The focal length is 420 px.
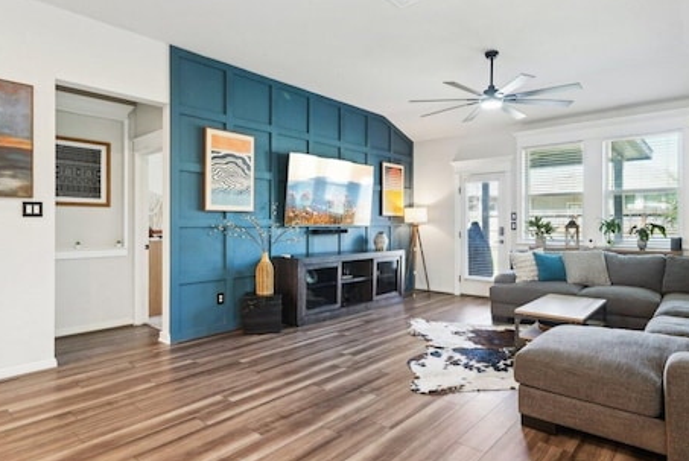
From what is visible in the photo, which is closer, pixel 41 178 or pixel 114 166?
pixel 41 178

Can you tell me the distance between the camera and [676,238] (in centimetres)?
470

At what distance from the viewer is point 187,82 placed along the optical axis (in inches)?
175

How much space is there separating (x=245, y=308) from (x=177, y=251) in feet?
2.97

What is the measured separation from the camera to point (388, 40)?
3857 millimetres

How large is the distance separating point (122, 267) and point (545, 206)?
5.65m

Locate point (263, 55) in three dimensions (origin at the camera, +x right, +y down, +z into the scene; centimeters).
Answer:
(-81, -181, 441)

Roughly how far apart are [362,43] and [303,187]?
197cm

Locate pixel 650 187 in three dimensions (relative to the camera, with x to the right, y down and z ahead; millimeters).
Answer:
(3928, -546, 5033)

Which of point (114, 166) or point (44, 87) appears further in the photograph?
point (114, 166)

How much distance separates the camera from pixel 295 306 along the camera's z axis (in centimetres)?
488

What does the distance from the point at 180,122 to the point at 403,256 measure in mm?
3588

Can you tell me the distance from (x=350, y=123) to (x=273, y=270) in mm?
2490

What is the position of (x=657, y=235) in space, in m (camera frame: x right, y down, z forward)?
(4.00, 0.06, 5.00)

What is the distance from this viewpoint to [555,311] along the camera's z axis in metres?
3.44

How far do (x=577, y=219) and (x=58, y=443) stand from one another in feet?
19.3

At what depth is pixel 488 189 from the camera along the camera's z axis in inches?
256

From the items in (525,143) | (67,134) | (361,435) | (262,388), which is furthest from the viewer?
(525,143)

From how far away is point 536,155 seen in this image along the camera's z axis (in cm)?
600

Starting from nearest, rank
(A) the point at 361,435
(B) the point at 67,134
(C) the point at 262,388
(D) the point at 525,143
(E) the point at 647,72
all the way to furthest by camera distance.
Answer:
(A) the point at 361,435 → (C) the point at 262,388 → (E) the point at 647,72 → (B) the point at 67,134 → (D) the point at 525,143

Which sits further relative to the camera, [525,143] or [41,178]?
[525,143]

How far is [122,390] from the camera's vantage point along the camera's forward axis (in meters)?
3.19

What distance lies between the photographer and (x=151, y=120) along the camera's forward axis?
5.03 meters
